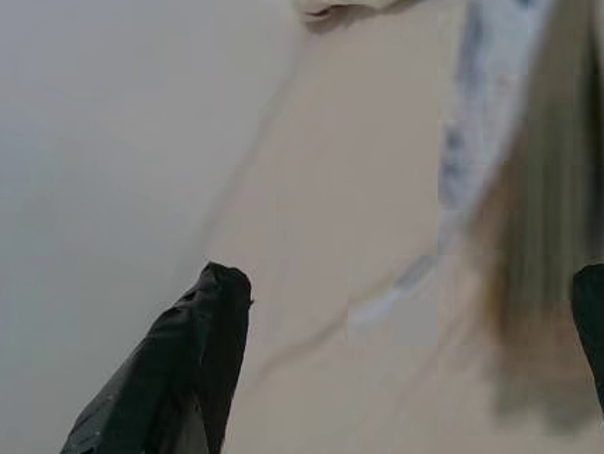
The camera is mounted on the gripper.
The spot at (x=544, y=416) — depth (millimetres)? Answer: 227 mm
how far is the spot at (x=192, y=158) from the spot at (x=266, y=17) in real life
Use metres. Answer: 0.242 m
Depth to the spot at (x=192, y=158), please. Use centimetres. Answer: 89.3 cm
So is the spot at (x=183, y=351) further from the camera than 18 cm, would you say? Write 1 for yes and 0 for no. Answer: 0
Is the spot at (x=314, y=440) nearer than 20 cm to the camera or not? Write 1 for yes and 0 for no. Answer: 0
